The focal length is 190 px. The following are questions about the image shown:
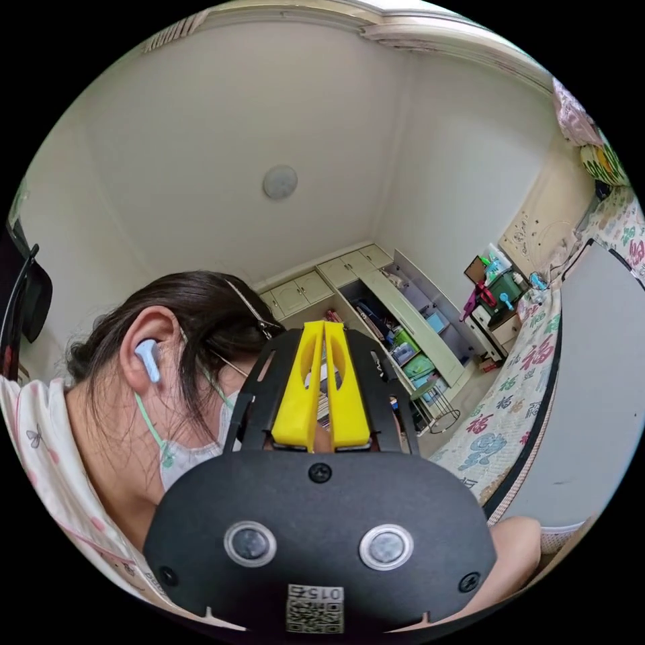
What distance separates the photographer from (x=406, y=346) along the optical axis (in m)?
4.658

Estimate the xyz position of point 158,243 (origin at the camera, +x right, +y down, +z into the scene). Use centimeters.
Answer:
(-313.5, -162.2, 267.2)

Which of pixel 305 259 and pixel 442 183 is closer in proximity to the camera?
pixel 442 183

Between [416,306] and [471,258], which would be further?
[416,306]

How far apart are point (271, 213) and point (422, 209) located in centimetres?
377.5

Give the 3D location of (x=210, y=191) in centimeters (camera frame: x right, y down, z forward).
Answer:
(-197.6, -241.5, 255.3)

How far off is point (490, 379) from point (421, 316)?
247.9 centimetres

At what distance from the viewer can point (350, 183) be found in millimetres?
3890

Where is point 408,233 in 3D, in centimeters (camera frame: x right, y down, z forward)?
(248.5, -271.2, 480.5)

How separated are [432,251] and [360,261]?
218.8 centimetres

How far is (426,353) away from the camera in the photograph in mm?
4435

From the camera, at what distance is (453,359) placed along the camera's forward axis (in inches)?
172.19

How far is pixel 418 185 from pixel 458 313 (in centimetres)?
351.2

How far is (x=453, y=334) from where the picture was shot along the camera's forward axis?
487.8 centimetres

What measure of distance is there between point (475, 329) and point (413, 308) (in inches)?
75.06

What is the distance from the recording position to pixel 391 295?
17.016 ft

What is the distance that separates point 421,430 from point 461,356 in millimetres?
2675

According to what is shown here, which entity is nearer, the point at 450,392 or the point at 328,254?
the point at 450,392

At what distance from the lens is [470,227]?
318.4 cm

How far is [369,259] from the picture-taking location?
5.776m

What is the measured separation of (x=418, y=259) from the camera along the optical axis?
4936mm
